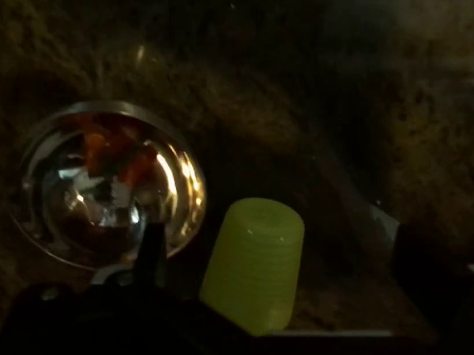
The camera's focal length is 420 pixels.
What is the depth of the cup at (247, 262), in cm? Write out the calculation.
Physical span ≈ 6.5 cm
Edge pixels: (212, 253), (298, 277)
Apparent span = √((298 − 212)² + (277 − 253)²) = 89 px
Depth = focal length × physical span ÷ apparent span = 420 × 6.5 ÷ 89 = 30.7 cm
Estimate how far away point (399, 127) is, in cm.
30.0
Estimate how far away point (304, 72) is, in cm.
27.6
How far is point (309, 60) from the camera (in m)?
0.27
